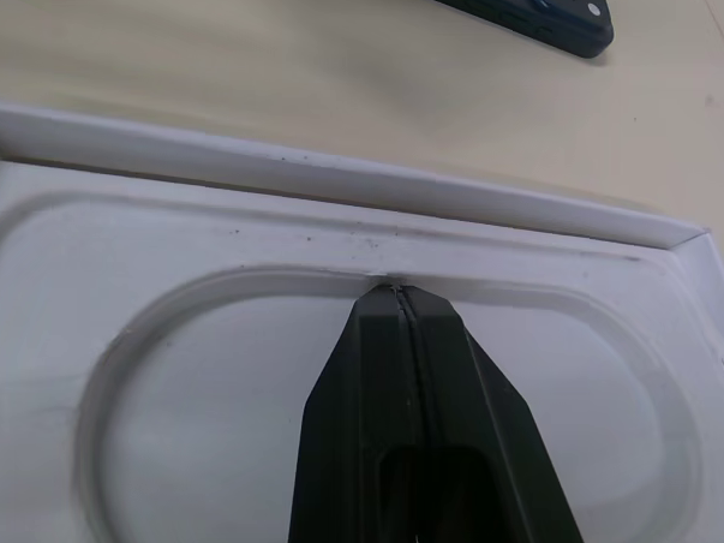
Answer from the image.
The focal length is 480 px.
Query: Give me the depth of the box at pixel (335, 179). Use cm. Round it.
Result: Around 10 centimetres.
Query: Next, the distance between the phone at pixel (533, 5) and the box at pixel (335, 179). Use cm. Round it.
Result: Just about 14 centimetres.
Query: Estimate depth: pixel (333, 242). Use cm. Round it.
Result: Depth: 10 centimetres.
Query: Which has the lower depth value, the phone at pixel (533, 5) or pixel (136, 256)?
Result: Going with pixel (136, 256).
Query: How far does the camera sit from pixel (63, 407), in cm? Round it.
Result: Roughly 7 centimetres from the viewpoint.
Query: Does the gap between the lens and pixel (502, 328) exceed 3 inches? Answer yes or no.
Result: Yes
